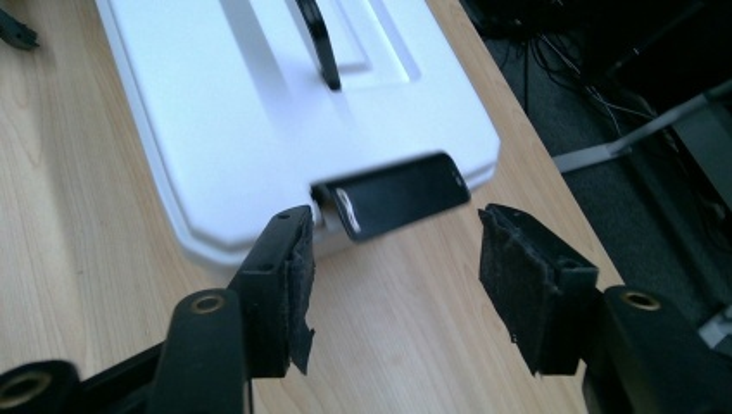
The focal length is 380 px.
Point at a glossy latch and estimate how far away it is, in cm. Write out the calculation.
Position in the image: (401, 195)
Edge pixels: (382, 166), (401, 225)
Size in pixels = √((401 - 382)² + (225 - 166)²) = 62 px
Actual size ≈ 2.7 cm
Distance = focal length · actual size / size in pixels = 380 · 2.7 / 62 = 16.5 cm
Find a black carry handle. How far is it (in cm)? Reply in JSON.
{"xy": [320, 40], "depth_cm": 16.1}
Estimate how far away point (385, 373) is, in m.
0.29
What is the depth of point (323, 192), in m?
0.15
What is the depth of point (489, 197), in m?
0.39
